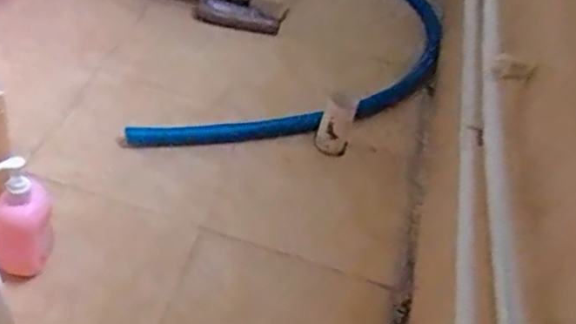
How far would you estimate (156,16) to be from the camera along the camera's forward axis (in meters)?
1.413

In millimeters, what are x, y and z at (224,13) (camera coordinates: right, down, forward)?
(-132, -308, 1392)

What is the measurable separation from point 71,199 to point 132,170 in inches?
4.83

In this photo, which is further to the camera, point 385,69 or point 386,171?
point 385,69

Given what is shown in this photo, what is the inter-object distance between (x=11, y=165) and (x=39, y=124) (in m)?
0.347

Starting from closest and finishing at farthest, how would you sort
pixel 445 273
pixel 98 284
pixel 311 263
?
pixel 98 284, pixel 311 263, pixel 445 273

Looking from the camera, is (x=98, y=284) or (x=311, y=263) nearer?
(x=98, y=284)

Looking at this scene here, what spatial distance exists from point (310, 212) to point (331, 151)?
15.2 cm

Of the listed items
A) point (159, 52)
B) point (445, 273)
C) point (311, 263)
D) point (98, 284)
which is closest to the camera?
point (98, 284)

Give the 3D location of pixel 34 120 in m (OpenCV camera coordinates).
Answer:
(-0.439, -0.073, 1.107)

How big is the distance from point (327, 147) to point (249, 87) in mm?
235

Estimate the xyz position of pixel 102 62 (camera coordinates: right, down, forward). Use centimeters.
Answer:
(-35.9, -19.5, 126.2)

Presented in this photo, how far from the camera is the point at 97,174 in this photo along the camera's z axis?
1.022 meters

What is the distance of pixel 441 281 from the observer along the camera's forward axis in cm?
109.8

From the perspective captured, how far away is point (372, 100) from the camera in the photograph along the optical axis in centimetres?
137.2

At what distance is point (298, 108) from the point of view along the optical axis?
4.080 ft

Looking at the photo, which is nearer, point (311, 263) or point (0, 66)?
point (311, 263)

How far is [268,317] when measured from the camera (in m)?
0.900

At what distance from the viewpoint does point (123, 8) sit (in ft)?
4.717

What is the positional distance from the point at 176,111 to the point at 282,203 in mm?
306

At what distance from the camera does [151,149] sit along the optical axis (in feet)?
3.588

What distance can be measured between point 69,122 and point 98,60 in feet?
0.630

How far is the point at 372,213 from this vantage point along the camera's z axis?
3.597 ft
